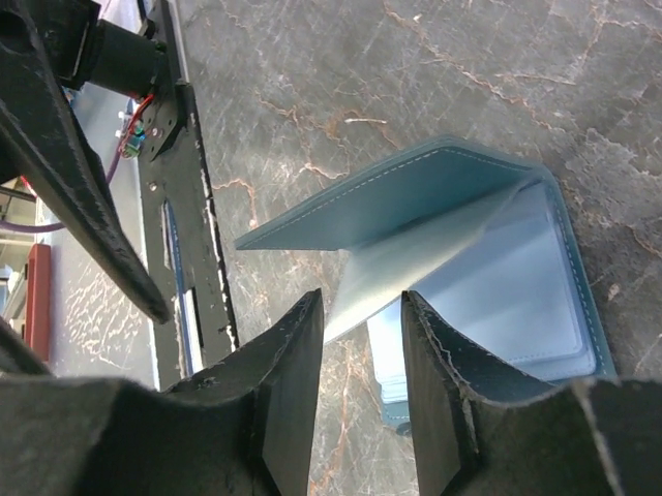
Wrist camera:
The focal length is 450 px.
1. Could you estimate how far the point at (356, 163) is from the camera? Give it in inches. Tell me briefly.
Relative to the camera, the point at (356, 163) sits at a depth of 9.9in.
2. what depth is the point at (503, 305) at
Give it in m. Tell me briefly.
In this image, the depth of the point at (503, 305) is roughly 0.167m.
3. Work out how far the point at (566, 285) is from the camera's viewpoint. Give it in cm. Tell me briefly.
The point at (566, 285) is at a depth of 15.1cm.
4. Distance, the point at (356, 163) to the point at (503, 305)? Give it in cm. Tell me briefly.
The straight-line distance between the point at (356, 163) and the point at (503, 305) is 12.0cm.
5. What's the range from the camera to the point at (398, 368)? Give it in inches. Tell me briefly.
The camera sees the point at (398, 368) at a depth of 7.7in.
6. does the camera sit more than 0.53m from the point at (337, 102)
No.
